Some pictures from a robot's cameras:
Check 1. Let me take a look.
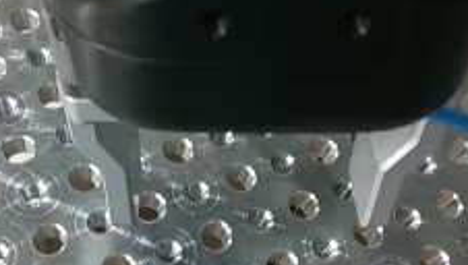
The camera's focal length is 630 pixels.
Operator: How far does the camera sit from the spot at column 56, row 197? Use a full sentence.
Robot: The distance from the camera to the spot at column 56, row 197 is 16.9 cm.
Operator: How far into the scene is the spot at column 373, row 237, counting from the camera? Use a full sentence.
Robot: The spot at column 373, row 237 lies at roughly 18.5 cm from the camera.
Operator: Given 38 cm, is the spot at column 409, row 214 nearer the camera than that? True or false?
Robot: True.
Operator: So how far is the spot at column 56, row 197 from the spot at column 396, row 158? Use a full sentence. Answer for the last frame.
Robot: The spot at column 396, row 158 lies at a distance from the spot at column 56, row 197 of about 8.9 cm.
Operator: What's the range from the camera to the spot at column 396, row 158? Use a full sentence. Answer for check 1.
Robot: The range from the camera to the spot at column 396, row 158 is 14.6 cm.
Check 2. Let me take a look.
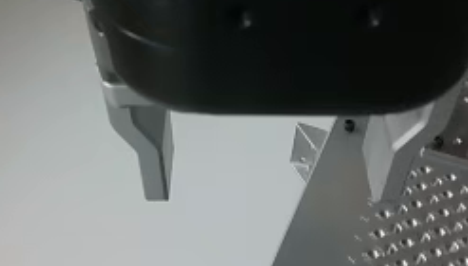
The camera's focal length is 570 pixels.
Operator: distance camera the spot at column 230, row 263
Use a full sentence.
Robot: In camera coordinates, the spot at column 230, row 263 has a depth of 110.3 cm.
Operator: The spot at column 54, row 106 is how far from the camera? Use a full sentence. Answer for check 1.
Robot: The estimated depth of the spot at column 54, row 106 from the camera is 18.9 cm.
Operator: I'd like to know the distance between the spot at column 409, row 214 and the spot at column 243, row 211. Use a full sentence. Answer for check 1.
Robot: A string stretched from the spot at column 409, row 214 to the spot at column 243, row 211 would measure 5.1 cm.
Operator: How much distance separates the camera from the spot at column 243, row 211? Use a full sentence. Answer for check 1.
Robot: From where the picture was taken, the spot at column 243, row 211 is about 17.8 cm away.
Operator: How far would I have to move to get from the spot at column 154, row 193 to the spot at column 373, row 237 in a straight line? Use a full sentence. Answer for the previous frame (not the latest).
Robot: The spot at column 373, row 237 lies at a distance from the spot at column 154, row 193 of about 6.5 cm.
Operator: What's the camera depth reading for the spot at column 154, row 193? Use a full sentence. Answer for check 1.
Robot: The estimated depth of the spot at column 154, row 193 from the camera is 17.6 cm.
